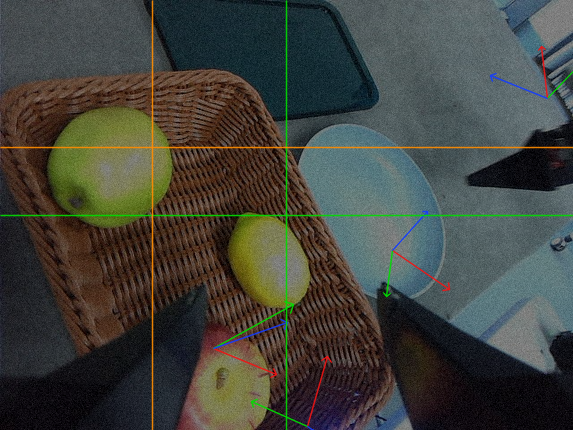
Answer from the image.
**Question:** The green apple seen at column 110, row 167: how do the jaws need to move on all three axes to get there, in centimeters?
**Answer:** left 11.0, up 1.3, forward 12.7

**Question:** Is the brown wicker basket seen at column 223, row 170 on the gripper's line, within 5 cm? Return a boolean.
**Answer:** false

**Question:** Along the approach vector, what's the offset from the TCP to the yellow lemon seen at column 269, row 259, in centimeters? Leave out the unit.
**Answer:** 15.0

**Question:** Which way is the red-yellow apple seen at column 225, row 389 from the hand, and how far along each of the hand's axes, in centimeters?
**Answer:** left 3.9, down 10.2, forward 6.8

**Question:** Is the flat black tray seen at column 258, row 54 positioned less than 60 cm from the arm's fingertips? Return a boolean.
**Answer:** true

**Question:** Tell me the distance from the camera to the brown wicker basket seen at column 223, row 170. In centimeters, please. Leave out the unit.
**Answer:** 37.2

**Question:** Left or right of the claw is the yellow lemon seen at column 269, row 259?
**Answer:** left

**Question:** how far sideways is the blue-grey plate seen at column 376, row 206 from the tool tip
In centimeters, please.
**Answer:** right 9.6

